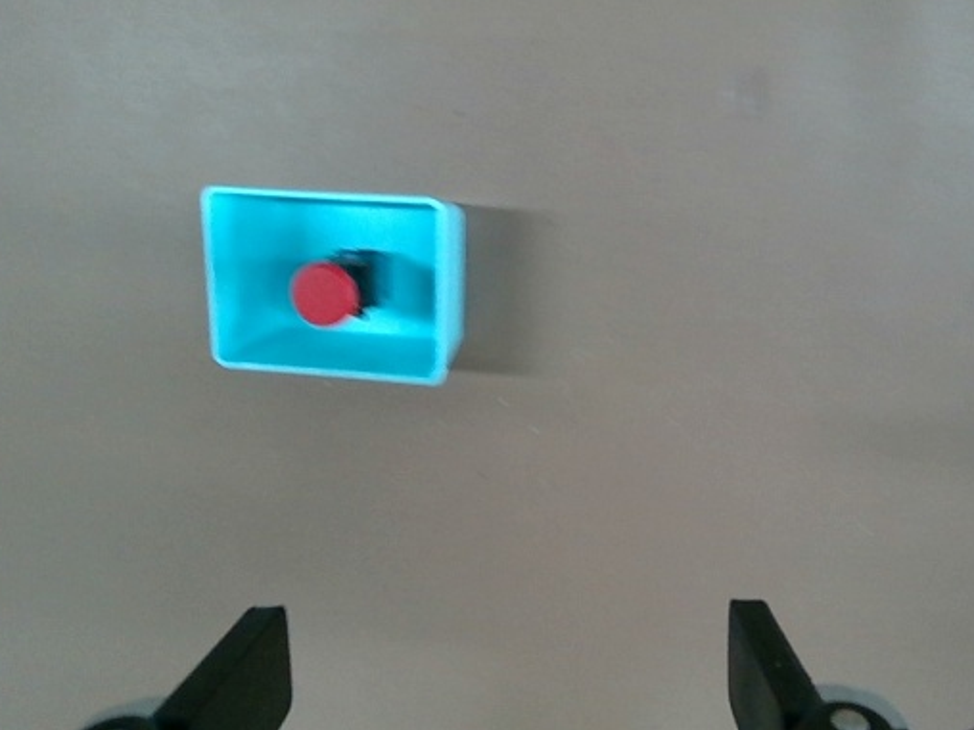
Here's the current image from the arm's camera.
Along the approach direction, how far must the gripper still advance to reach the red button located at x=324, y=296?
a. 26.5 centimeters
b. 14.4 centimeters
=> a. 26.5 centimeters
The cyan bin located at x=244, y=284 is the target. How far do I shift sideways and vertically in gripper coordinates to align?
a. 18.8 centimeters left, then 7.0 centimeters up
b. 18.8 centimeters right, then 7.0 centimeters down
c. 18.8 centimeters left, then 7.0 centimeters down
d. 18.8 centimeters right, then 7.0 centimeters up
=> a. 18.8 centimeters left, then 7.0 centimeters up
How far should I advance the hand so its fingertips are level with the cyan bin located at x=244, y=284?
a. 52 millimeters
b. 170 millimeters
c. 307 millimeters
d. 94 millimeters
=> c. 307 millimeters
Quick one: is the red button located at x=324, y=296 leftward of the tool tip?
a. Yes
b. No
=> a. Yes
